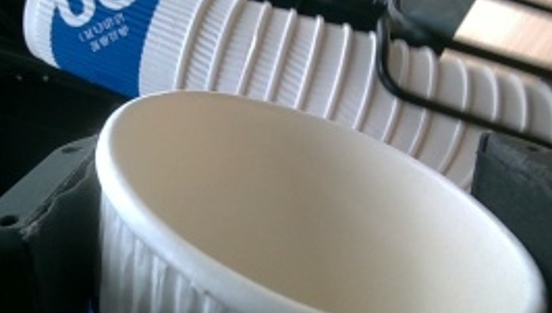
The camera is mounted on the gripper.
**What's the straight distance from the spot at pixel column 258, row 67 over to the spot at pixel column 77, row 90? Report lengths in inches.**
55.1

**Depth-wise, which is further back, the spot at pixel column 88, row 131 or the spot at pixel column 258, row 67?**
spot at pixel column 88, row 131

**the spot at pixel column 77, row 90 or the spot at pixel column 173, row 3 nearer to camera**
spot at pixel column 173, row 3

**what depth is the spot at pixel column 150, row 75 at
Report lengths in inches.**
9.0

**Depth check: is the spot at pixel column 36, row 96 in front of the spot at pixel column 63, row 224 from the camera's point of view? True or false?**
False.

